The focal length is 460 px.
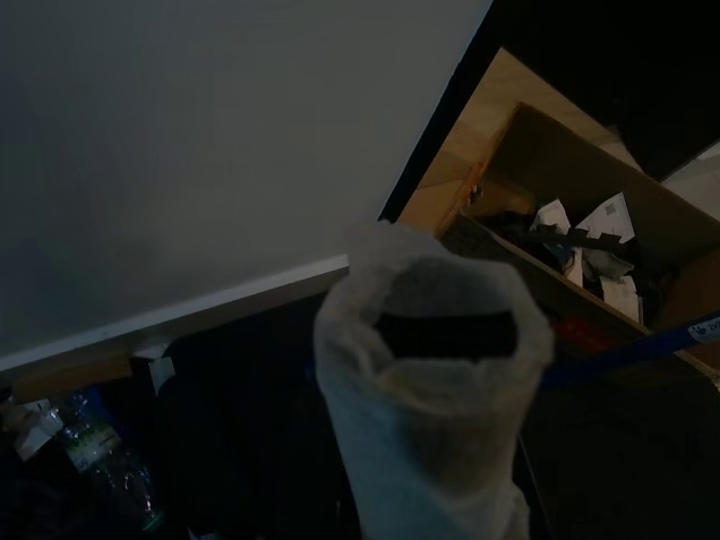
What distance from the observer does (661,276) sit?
2.714ft

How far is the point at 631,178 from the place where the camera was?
762mm

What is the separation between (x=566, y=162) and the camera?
2.630ft

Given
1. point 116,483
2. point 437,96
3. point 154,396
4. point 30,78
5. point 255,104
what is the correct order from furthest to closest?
point 154,396, point 116,483, point 437,96, point 255,104, point 30,78

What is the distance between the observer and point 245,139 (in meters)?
0.35

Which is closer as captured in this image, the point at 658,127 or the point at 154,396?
the point at 154,396

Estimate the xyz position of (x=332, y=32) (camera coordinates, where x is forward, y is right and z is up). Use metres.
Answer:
(0.290, -0.017, 0.149)

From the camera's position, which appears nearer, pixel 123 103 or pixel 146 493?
pixel 123 103

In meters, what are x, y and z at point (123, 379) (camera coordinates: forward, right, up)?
(0.588, -0.300, -0.140)

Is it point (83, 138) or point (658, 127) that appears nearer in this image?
point (83, 138)

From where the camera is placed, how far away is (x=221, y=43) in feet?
0.87

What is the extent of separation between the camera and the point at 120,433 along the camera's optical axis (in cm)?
55.2

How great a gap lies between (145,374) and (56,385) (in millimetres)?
98

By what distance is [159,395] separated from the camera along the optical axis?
587 millimetres

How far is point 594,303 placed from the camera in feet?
2.08

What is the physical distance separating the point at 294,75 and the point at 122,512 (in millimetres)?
505

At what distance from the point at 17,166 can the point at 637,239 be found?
89.7cm

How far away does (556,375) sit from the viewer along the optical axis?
0.48 m

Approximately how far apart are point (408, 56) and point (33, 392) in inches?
21.70

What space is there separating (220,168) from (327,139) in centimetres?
9.2

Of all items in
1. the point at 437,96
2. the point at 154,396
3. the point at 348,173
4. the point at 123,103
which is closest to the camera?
the point at 123,103

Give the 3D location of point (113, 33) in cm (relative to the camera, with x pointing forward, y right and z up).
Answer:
(23.5, -12.5, 12.0)

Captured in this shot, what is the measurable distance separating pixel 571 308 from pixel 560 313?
0.02 metres
